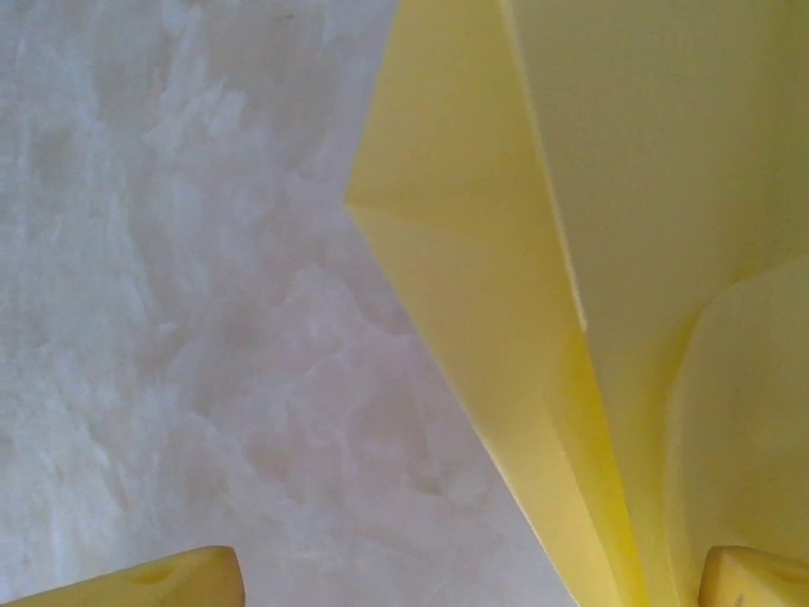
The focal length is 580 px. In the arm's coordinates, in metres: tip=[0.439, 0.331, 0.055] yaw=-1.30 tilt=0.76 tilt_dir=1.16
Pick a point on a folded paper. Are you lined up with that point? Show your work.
Folded paper: at (630, 264)
Going straight down, the gripper lands at: (576, 521)
Gap right in the picture ≈ 0.015 m
Gap up in the picture ≈ 0.053 m
Picture right, in the arm's axes = (cos(yaw), sin(yaw)) = (cos(-1.30), sin(-1.30)) = (0.267, -0.964)
Picture up, in the arm's axes = (-sin(yaw), cos(yaw)) = (0.964, 0.267)
Move = gap right × picture right + gap up × picture up = 0.015 × (0.267, -0.964) + 0.053 × (0.964, 0.267) = (0.055, 0.000) m
Target = tip + move = (0.439, 0.331) + (0.055, 0.000) = (0.494, 0.331) m
Distance to move = √(0.055² + 0.000²) = 0.055 m
Lined up (within 0.02 m)? 0.055 ≥ 0.02, so no
